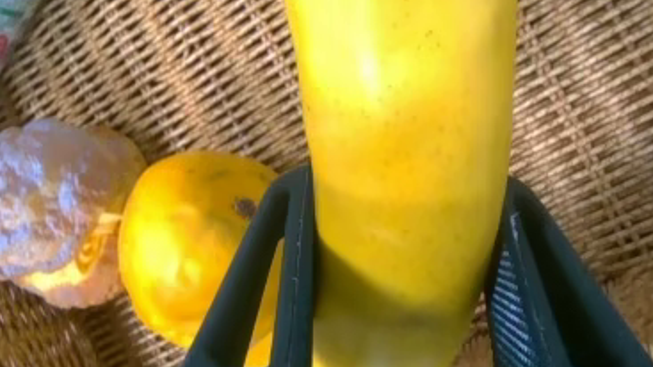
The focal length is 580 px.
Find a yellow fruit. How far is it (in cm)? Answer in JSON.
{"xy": [196, 196], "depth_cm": 18.8}
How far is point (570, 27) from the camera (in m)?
0.202
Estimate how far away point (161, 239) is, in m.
0.186
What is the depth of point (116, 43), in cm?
25.7
